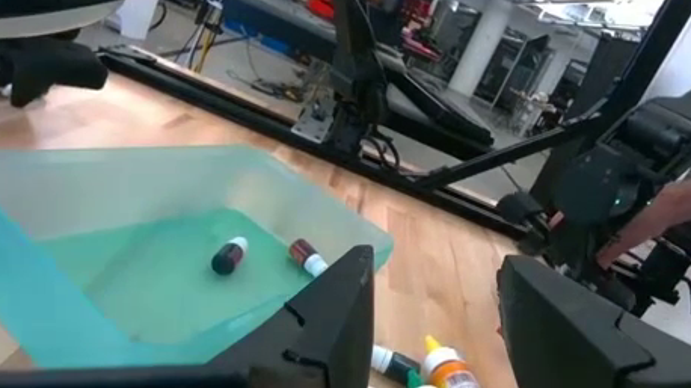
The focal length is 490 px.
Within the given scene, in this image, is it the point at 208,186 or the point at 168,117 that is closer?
the point at 208,186

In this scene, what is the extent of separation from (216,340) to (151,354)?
30mm

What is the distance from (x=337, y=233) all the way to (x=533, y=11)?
181.36 inches

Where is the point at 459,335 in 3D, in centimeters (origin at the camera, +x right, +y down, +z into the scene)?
(10.4, 12.8, 43.4)

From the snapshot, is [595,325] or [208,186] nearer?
[595,325]

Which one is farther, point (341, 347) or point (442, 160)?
point (442, 160)

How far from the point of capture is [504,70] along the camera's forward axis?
4.272 metres

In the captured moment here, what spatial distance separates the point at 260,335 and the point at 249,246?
385 mm

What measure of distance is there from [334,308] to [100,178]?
0.345m

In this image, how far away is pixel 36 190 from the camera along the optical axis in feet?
1.106

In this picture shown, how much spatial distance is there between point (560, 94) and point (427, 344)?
429.4 centimetres

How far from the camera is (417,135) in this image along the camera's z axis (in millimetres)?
808

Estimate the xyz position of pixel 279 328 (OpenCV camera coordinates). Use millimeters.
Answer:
(-9, 19, 69)

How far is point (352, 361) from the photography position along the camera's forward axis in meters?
0.076

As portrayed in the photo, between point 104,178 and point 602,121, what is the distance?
0.650 metres

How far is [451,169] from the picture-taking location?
72.6 centimetres

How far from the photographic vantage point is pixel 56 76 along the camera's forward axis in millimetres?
493

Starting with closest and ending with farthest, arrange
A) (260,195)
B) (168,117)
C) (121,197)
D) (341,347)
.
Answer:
(341,347)
(121,197)
(260,195)
(168,117)

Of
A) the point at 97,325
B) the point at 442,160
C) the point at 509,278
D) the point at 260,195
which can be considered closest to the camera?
the point at 509,278

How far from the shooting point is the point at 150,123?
0.593 meters

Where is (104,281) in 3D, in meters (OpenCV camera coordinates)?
(-0.159, 0.058, 0.345)

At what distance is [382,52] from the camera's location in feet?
2.361

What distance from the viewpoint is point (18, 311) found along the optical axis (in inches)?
10.83
